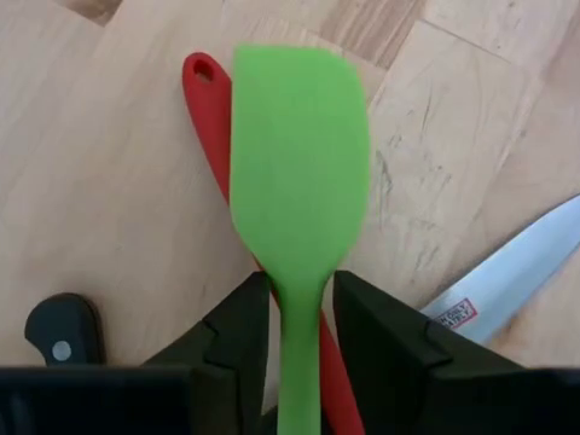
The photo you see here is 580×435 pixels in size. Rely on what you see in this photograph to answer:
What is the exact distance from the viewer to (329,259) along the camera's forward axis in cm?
10.4

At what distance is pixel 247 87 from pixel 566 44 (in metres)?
0.11

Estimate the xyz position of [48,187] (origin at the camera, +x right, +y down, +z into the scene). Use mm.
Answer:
(-83, -10, 128)

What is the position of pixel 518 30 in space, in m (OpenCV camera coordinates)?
(0.076, -0.062, 0.135)

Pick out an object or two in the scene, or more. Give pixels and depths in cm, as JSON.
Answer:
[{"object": "green spatula", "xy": [296, 170], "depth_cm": 10.4}, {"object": "steel knife blade", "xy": [526, 259], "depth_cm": 12.7}]

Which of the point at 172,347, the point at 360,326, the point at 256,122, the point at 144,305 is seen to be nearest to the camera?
the point at 172,347

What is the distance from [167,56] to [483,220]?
119mm

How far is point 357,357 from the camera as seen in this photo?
8.7 cm

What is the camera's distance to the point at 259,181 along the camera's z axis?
0.10 meters

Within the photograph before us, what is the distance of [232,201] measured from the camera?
0.10 meters

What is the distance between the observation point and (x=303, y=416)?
0.350 ft

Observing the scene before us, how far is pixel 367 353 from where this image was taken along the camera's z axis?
8.0 centimetres

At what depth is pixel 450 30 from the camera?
0.443 feet

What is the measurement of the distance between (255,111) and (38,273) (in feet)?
0.30

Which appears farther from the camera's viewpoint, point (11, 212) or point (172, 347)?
point (11, 212)

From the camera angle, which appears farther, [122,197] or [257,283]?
[122,197]

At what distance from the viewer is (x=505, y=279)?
0.414 feet

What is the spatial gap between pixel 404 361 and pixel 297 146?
0.06 m
